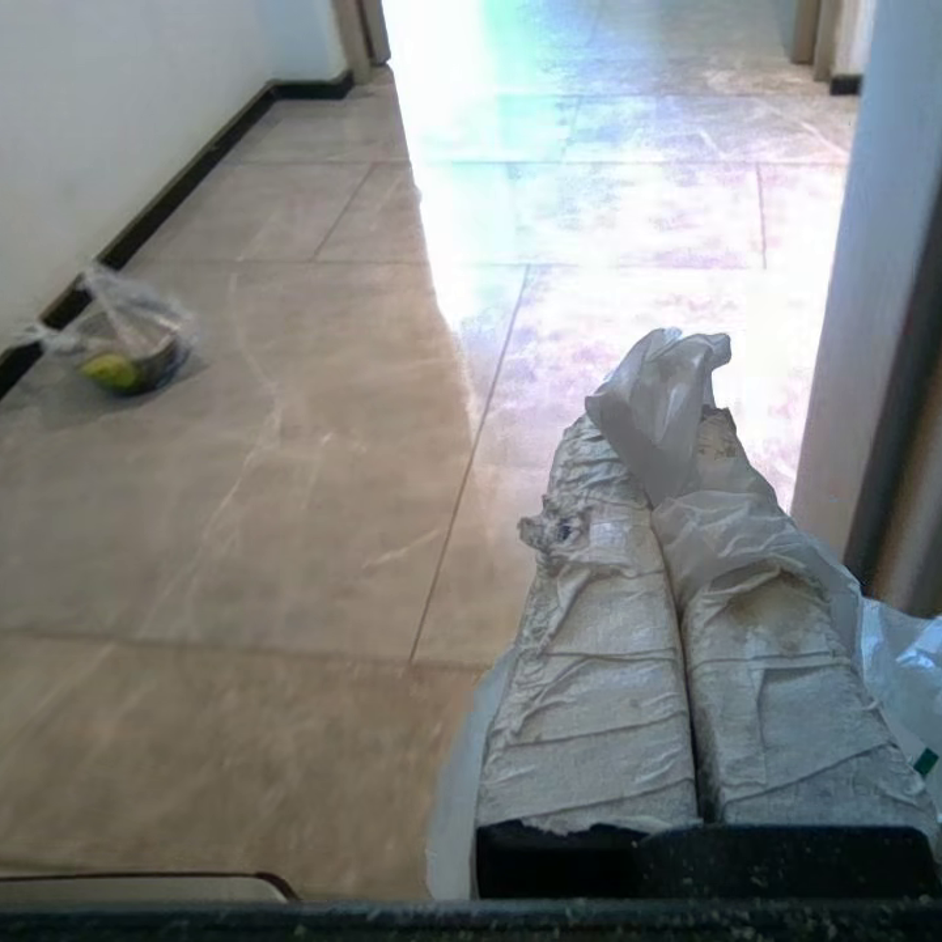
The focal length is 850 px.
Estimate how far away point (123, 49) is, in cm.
161.3
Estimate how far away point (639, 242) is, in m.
1.587
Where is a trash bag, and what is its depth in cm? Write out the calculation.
Location: (134, 335)
Opposite edges: (87, 376), (140, 281)
Apparent span = sqrt((140 - 87)^2 + (376 - 281)^2) = 109 px
Physical span: about 17.4 cm
Depth = focal length * physical span / apparent span = 850 * 17.4 / 109 = 135.7 cm
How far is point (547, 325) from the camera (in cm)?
141.6
